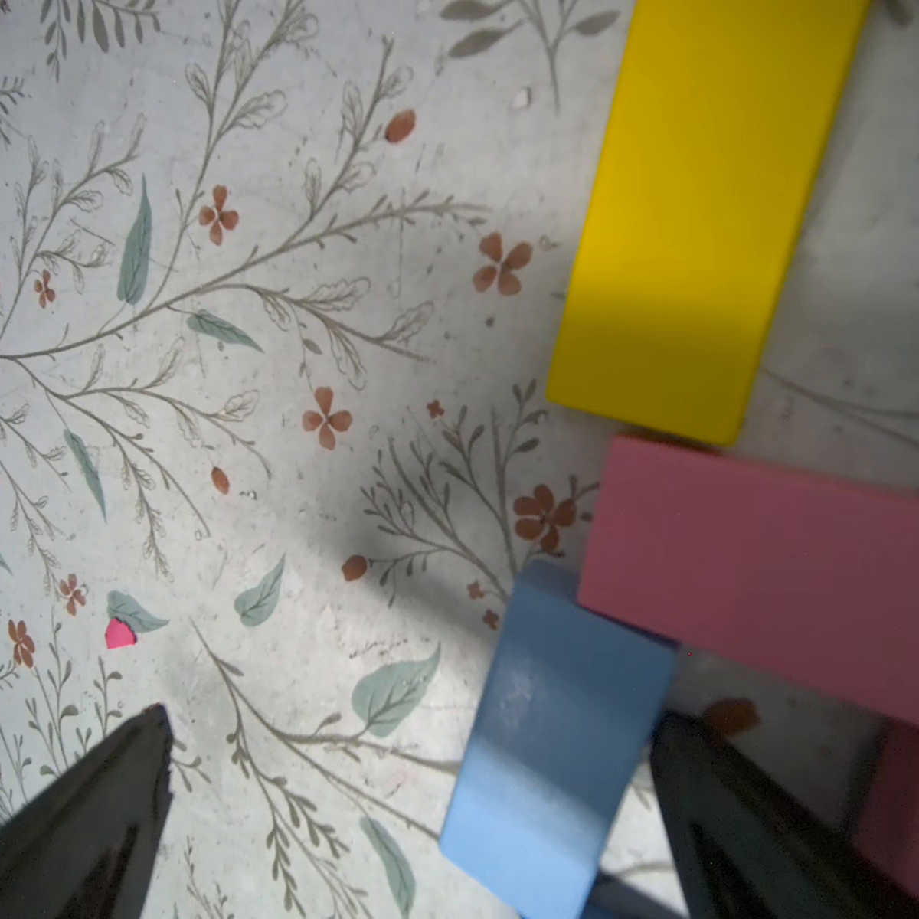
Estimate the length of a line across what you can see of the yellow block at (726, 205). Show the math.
Physical span ≈ 2.9 cm
Endpoints: (597, 172), (798, 224)
Span in the image = √((798 − 597)² + (224 − 172)²) = 208 px
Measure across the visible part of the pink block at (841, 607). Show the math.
Physical span ≈ 2.9 cm
Endpoints: (818, 690), (876, 488)
Span in the image = √((876 − 818)² + (690 − 488)²) = 210 px
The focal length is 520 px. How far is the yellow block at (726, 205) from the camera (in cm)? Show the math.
Distance = focal length × physical span ÷ span in the image = 520 × 2.9 ÷ 208 = 7.2 cm
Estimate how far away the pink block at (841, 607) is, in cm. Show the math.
Distance = focal length × physical span ÷ span in the image = 520 × 2.9 ÷ 210 = 7.2 cm
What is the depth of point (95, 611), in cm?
18.4
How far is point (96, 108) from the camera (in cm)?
16.1
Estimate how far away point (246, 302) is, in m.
0.139
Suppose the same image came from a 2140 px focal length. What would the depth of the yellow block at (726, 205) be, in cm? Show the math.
Distance = focal length × physical span ÷ span in the image = 2140 × 2.9 ÷ 208 = 29.8 cm
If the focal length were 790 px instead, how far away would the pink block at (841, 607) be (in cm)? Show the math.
Distance = focal length × physical span ÷ span in the image = 790 × 2.9 ÷ 210 = 10.9 cm
